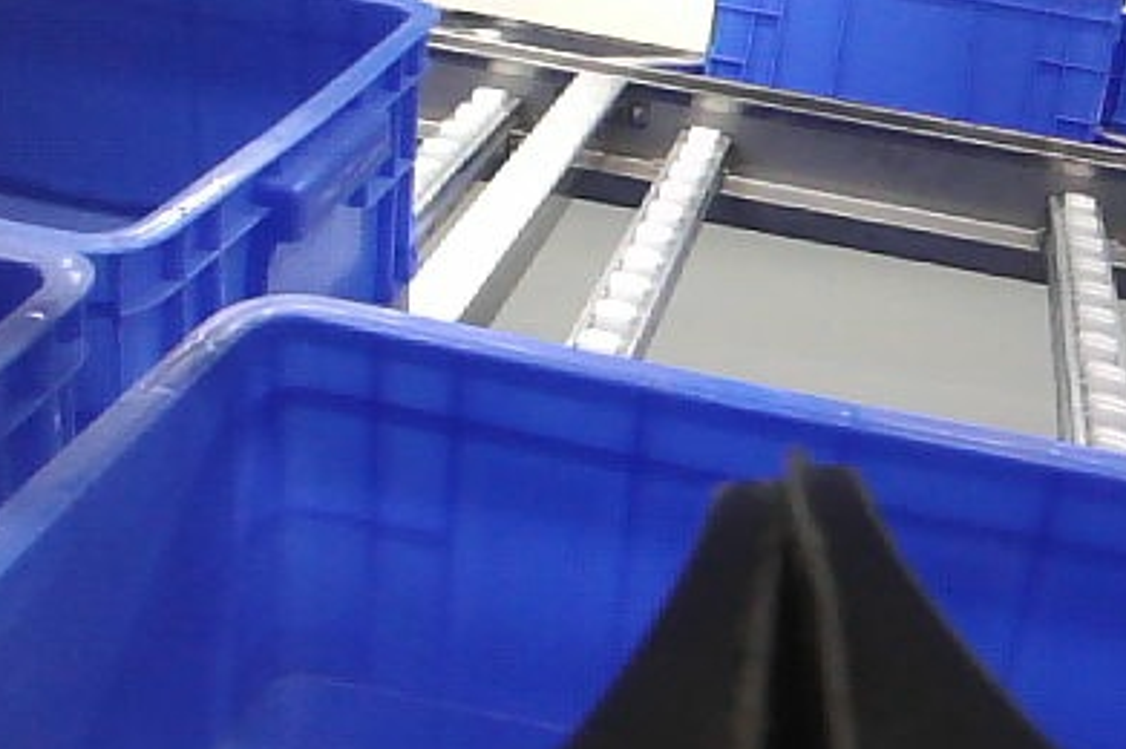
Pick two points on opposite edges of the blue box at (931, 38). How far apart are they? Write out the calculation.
Physical size ~ 42.7 cm
Edge pixels: (717, 4), (1109, 68)
Size in the image = sqrt((1109 - 717)**2 + (68 - 4)**2) = 397 px
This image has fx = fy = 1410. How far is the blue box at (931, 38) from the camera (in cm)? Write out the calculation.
Depth = focal length * physical size / size in the image = 1410 * 42.7 / 397 = 151.7 cm
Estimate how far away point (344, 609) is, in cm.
53.1
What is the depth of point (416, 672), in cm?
53.7
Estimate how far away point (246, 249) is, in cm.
60.4
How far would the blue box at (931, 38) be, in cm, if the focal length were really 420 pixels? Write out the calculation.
Depth = focal length * physical size / size in the image = 420 * 42.7 / 397 = 45.2 cm
